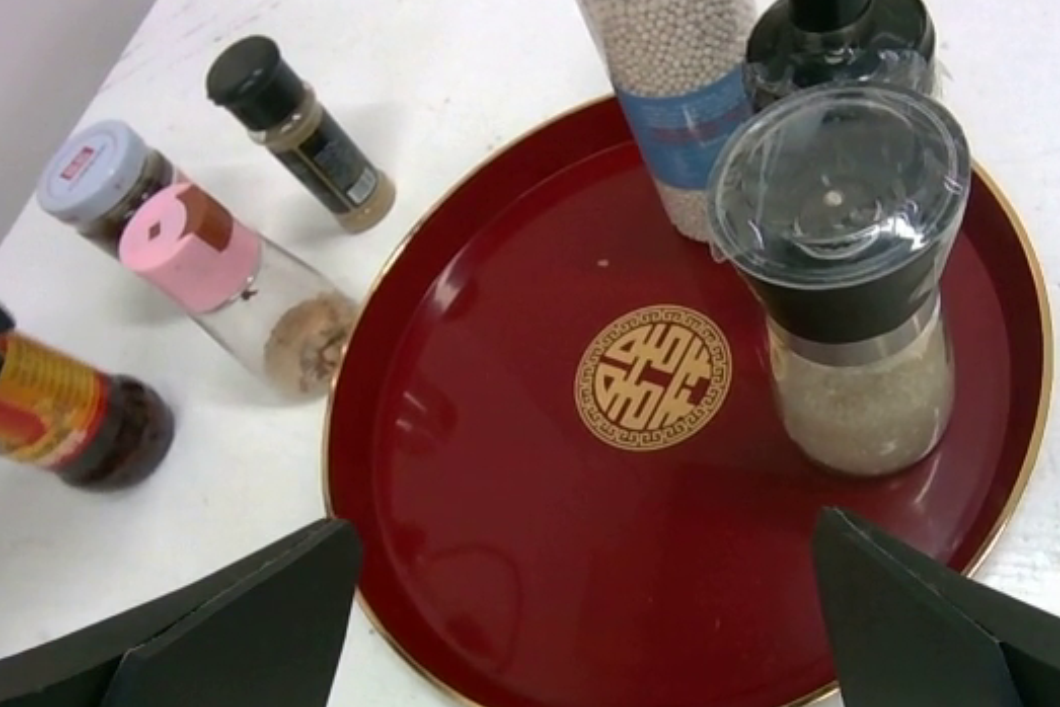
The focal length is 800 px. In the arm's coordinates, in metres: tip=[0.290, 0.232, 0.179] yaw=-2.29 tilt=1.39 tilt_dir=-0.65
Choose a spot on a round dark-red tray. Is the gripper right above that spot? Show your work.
Round dark-red tray: at (594, 578)
Spot straight below the gripper: (753, 684)
Offset right in the image ≈ -0.059 m
Offset up in the image ≈ 0.045 m
Image right, in the arm's axes = (cos(yaw), sin(yaw)) = (cos(-2.29), sin(-2.29)) = (-0.659, -0.752)
Image up, in the arm's axes = (-sin(yaw), cos(yaw)) = (0.752, -0.659)
Move = offset right * image right + offset up * image up = -0.059 * (-0.659, -0.752) + 0.045 * (0.752, -0.659) = (0.073, 0.015) m
Goal = tip + move = (0.290, 0.232) + (0.073, 0.015) = (0.363, 0.247) m
Distance to move = sqrt(0.073^2 + 0.015^2) = 0.075 m
Lined up (within 0.02 m)? 0.075 >= 0.02, so no
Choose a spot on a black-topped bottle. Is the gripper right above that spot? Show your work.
Black-topped bottle: at (846, 25)
Spot straight below the gripper: (753, 684)
Offset right in the image ≈ 0.068 m
Offset up in the image ≈ 0.156 m
Image right, in the arm's axes = (cos(yaw), sin(yaw)) = (cos(-2.29), sin(-2.29)) = (-0.659, -0.752)
Image up, in the arm's axes = (-sin(yaw), cos(yaw)) = (0.752, -0.659)
Move = offset right * image right + offset up * image up = 0.068 * (-0.659, -0.752) + 0.156 * (0.752, -0.659) = (0.072, -0.154) m
Goal = tip + move = (0.290, 0.232) + (0.072, -0.154) = (0.362, 0.078) m
Distance to move = sqrt(0.072^2 + (-0.154)^2) = 0.170 m
Lined up (within 0.02 m)? 0.170 >= 0.02, so no
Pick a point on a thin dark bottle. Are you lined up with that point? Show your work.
Thin dark bottle: at (41, 410)
Spot straight below the gripper: (753, 684)
Offset right in the image ≈ -0.305 m
Offset up in the image ≈ 0.131 m
Image right, in the arm's axes = (cos(yaw), sin(yaw)) = (cos(-2.29), sin(-2.29)) = (-0.659, -0.752)
Image up, in the arm's axes = (-sin(yaw), cos(yaw)) = (0.752, -0.659)
Move = offset right * image right + offset up * image up = -0.305 * (-0.659, -0.752) + 0.131 * (0.752, -0.659) = (0.300, 0.143) m
Goal = tip + move = (0.290, 0.232) + (0.300, 0.143) = (0.590, 0.375) m
Distance to move = sqrt(0.300^2 + 0.143^2) = 0.332 m
Lined up (within 0.02 m)? 0.332 >= 0.02, so no
